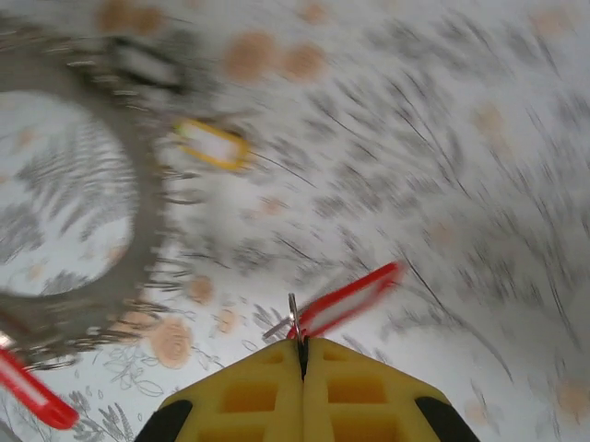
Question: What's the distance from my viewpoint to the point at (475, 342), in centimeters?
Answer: 18 cm.

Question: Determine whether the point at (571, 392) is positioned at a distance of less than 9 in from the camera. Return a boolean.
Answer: True

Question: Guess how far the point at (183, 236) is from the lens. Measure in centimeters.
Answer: 24 cm.

